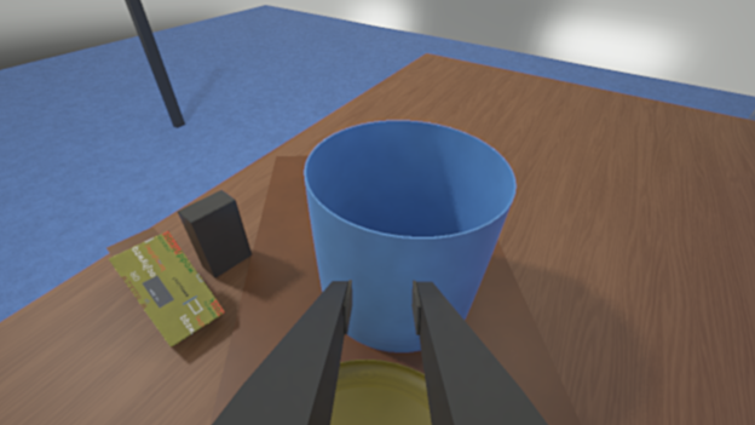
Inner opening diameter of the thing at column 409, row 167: 16.7 centimeters
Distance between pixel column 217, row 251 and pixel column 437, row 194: 24.6 centimeters
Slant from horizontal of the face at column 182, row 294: 38°
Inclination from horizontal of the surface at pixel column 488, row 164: 90°
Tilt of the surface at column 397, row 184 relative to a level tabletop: 89°
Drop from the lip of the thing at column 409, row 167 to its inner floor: 14.9 centimeters
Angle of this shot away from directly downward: 51°
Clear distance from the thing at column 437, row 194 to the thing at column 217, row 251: 9.0 centimeters
